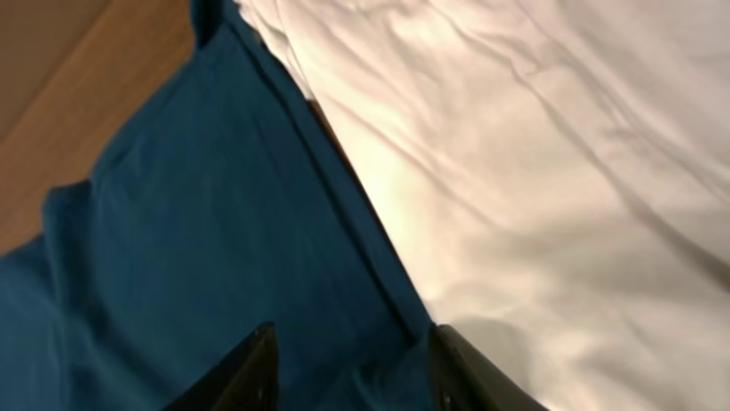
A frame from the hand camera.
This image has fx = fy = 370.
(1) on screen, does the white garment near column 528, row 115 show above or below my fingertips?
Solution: above
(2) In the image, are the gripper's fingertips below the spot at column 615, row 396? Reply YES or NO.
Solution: NO
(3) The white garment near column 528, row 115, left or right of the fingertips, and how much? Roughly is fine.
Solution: right: 6cm
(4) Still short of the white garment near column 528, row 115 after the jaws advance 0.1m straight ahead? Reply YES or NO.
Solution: NO
